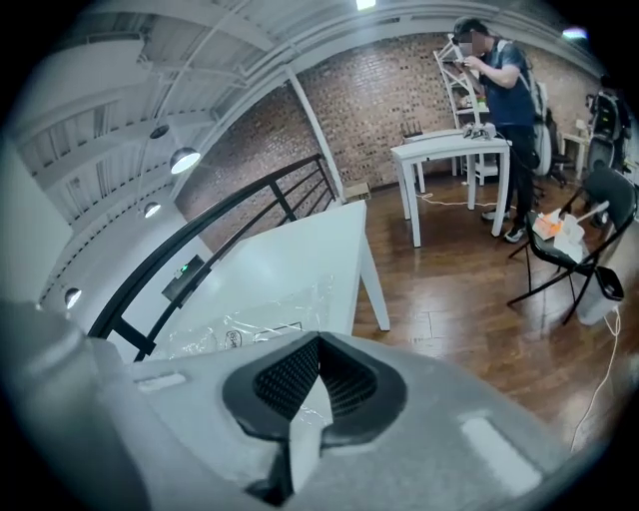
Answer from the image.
I'd like to know the distance between the surface at x=355, y=283 and the surface at x=421, y=303. [meters]
Answer: About 0.90 m, straight-line.
distance from camera to the surface at x=373, y=253? [meters]
Answer: It's about 1.36 m away.
Which is the more distant of the surface at x=236, y=169 and the surface at x=421, y=303?
Answer: The surface at x=236, y=169 is the farther one.
I'd like the distance from the camera to the surface at x=435, y=181. [meters]
Answer: The surface at x=435, y=181 sits about 1.92 m away.
How much distance separates the camera from the surface at x=355, y=283? [meters]
Answer: About 0.21 m.
